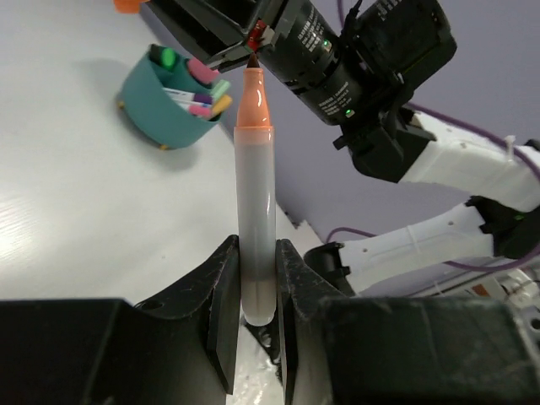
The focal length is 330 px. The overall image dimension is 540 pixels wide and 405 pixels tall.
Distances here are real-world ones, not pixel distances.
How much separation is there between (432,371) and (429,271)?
0.83 metres

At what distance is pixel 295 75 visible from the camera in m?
0.26

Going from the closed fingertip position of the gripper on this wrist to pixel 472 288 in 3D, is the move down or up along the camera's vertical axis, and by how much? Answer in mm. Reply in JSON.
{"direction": "down", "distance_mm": 168}

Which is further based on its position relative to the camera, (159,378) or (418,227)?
(418,227)

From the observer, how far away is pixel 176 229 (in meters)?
0.48

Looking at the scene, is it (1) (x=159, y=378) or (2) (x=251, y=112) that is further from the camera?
(2) (x=251, y=112)

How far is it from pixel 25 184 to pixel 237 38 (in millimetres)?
284

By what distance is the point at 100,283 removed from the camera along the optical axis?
349mm

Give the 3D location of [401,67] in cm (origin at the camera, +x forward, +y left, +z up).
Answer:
(25.1, -9.9, 10.7)

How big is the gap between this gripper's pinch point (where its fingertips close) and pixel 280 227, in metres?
0.57

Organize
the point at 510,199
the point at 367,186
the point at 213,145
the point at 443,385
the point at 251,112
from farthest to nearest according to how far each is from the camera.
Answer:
the point at 367,186 > the point at 213,145 > the point at 510,199 > the point at 251,112 > the point at 443,385

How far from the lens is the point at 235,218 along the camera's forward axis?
0.61 meters

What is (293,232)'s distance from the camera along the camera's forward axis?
29.51 inches

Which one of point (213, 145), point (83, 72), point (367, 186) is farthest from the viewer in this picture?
point (367, 186)

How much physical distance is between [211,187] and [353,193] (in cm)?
34.6

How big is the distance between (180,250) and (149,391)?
1.447 feet

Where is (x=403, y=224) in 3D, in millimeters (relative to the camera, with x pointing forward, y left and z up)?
(757, -302, -40)

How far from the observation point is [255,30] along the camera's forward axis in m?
0.20

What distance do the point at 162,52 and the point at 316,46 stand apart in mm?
322

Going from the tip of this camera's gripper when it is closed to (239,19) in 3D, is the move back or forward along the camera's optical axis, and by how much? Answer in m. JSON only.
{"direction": "forward", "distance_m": 0.048}

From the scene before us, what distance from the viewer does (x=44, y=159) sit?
0.37 meters

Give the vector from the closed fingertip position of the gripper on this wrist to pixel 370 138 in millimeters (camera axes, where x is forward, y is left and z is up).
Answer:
(133, -90, 75)

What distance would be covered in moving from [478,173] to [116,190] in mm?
430

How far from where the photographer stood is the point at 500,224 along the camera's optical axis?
1.315ft

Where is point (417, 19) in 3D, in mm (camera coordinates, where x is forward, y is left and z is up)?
(231, -102, 133)

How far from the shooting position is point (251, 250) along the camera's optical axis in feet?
0.41
